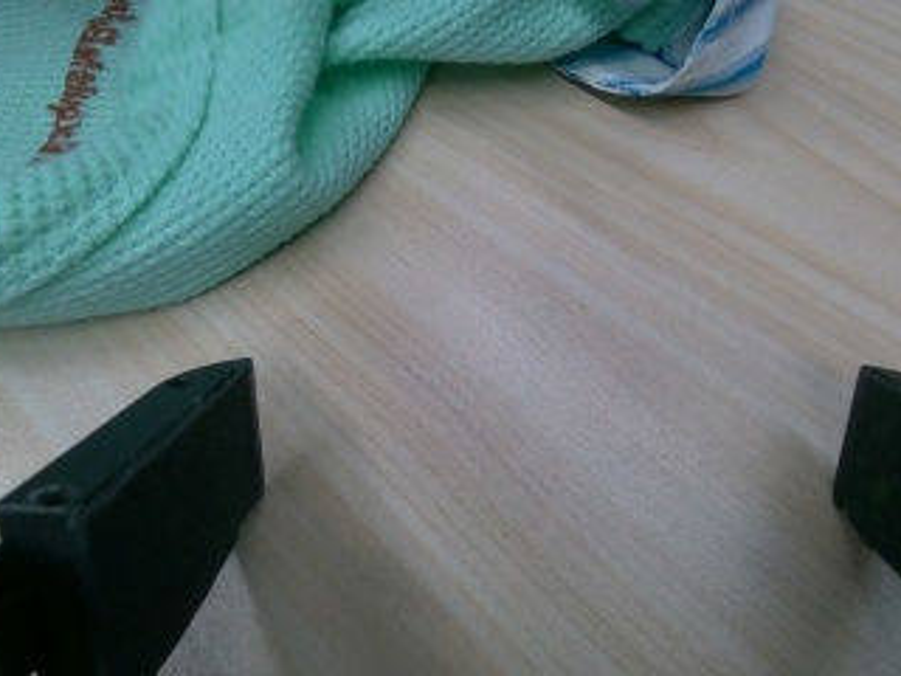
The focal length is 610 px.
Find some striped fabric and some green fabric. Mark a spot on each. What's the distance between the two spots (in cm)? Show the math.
Striped fabric: at (696, 60), depth ≈ 12.5 cm
Green fabric: at (243, 114), depth ≈ 11.1 cm
Offset across the image ≈ 8.9 cm
Depth offset = 12.5 - 11.1 = 1.4 cm
Straight-line distance = sqrt(offset across the image^2 + depth offset^2) = sqrt(8.9^2 + 1.4^2) = 9.0 cm
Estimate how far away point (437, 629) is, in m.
0.089
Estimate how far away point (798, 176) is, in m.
0.129
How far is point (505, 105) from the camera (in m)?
0.138
